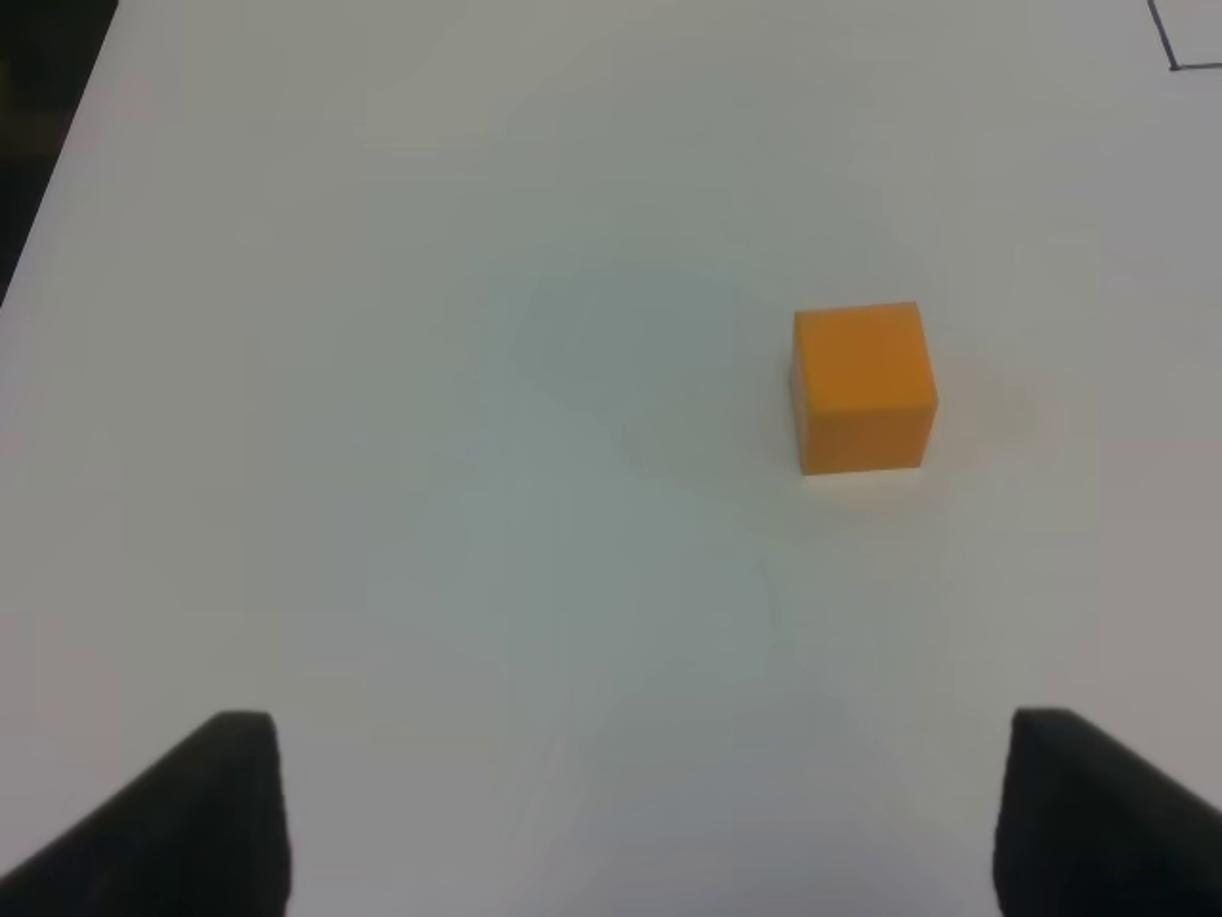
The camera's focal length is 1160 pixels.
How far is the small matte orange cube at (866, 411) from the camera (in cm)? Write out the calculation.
Real size ~ 5.3 cm
Opposite edges: (857, 308), (871, 468)
Apparent size = sqrt((871 - 857)**2 + (468 - 308)**2) = 161 px
Depth = focal length * real size / apparent size = 1160 * 5.3 / 161 = 38.2 cm
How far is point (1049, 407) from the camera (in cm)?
40.1
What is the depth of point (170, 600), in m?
0.392
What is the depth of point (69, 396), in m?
0.440
